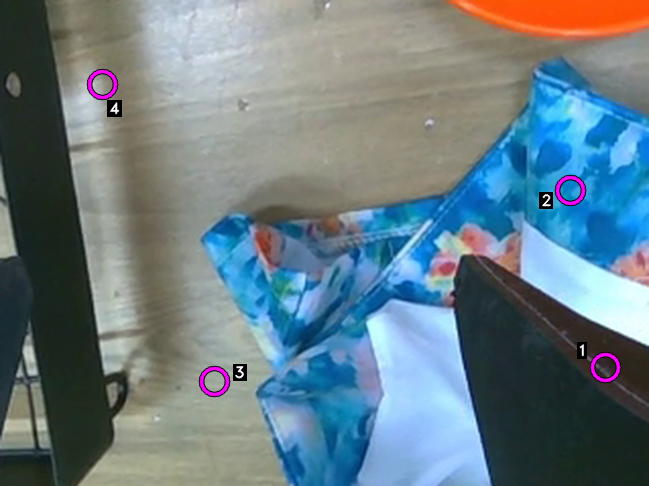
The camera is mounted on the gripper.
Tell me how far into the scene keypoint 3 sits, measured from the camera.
33.6 cm
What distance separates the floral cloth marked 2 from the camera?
25.1 cm
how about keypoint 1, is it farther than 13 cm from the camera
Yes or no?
No
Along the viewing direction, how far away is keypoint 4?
31.3 cm
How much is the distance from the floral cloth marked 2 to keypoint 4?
18.2 cm
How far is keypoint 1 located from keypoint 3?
25.8 cm
